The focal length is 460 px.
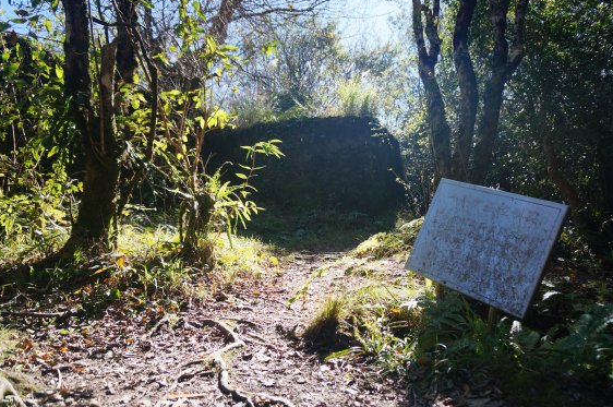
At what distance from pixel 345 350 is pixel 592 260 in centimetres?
275

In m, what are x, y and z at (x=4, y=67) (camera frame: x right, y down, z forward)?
(-2.32, -1.05, 3.59)

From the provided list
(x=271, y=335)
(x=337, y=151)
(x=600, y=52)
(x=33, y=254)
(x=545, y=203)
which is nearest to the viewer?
(x=545, y=203)

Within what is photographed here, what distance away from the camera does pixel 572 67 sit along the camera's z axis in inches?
215

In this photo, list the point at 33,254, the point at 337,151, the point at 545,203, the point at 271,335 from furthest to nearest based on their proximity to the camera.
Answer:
1. the point at 337,151
2. the point at 33,254
3. the point at 271,335
4. the point at 545,203

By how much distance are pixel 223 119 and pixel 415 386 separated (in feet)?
9.90

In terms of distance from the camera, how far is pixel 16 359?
275 cm

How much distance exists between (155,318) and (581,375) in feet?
9.34

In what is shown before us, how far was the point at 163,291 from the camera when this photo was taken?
12.7 ft

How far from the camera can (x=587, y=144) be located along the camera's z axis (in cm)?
522

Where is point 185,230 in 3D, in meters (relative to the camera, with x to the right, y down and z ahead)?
(-1.24, 0.28, 4.75)

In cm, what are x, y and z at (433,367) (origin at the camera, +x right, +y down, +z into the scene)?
(73, 94, 263)

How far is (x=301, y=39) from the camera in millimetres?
15648

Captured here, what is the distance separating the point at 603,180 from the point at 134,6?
511 centimetres

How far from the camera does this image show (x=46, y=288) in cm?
374

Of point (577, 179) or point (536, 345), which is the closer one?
point (536, 345)

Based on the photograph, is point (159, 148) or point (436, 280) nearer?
point (436, 280)

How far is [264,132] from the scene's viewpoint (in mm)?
9785

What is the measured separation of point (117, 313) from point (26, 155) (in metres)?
2.00

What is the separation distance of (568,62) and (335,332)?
4.50m

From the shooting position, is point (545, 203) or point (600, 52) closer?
point (545, 203)

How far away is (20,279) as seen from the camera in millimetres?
3795

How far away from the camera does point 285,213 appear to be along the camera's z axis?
8905 millimetres
